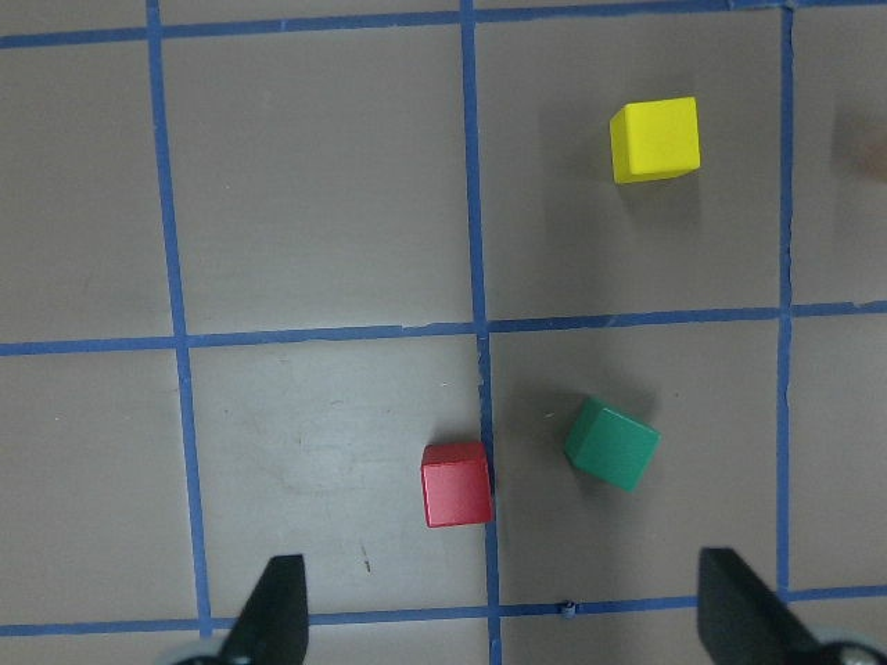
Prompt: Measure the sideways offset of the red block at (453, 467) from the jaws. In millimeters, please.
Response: Probably 10 millimeters to the left.

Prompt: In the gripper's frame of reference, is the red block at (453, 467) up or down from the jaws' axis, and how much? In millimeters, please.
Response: You'd move 74 millimeters down.

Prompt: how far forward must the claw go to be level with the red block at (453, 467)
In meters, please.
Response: About 0.301 meters, forward only.

